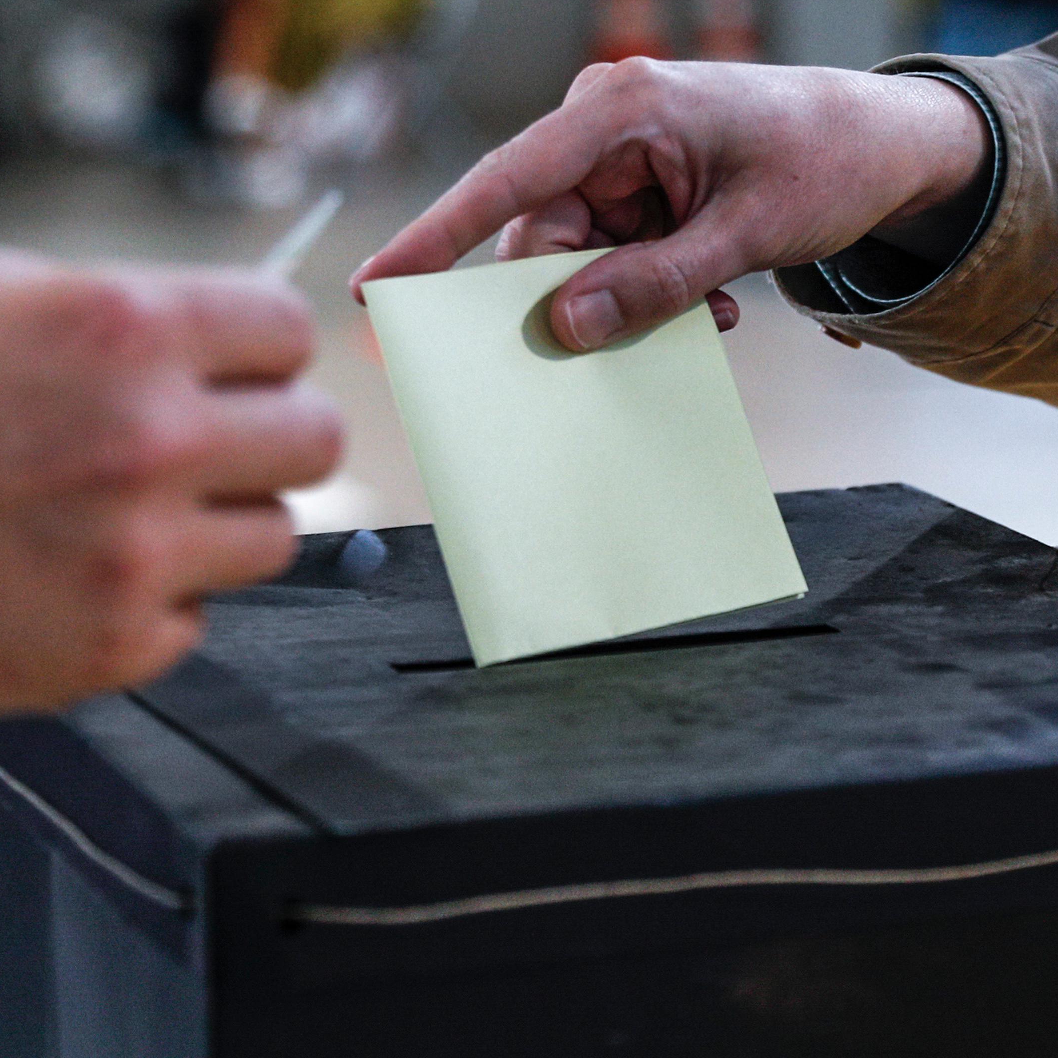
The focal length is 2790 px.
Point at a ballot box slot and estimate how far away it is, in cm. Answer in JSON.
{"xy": [637, 648], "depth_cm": 80.1}
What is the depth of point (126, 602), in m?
0.627
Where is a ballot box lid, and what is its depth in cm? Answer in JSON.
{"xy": [725, 751], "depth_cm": 69.7}
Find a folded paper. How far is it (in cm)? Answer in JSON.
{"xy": [575, 462], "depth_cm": 78.5}
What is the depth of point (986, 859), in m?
0.690
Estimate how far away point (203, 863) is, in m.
0.642
